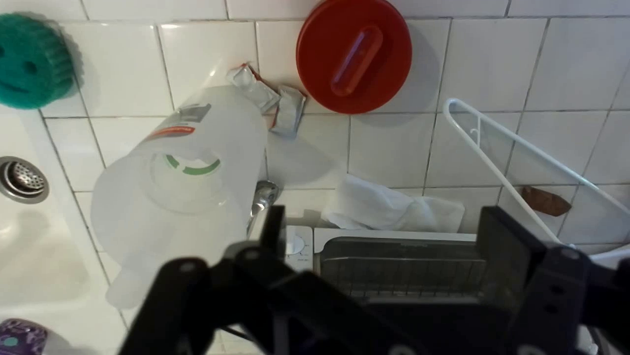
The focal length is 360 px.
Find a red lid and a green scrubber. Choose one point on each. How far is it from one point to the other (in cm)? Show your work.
Red lid: at (353, 55), depth ~ 35.9 cm
Green scrubber: at (36, 63), depth ~ 39.4 cm
Difference across the image ~ 34.2 cm
Depth difference = 39.4 - 35.9 = 3.5 cm
Straight-line distance = sqrt(difference across the image**2 + depth difference**2) = sqrt(34.2**2 + 3.5**2) = 34.4 cm
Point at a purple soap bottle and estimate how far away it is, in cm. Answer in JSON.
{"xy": [22, 333], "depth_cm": 63.4}
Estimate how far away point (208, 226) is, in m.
0.372
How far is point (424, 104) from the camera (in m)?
0.454
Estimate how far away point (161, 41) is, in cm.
41.8
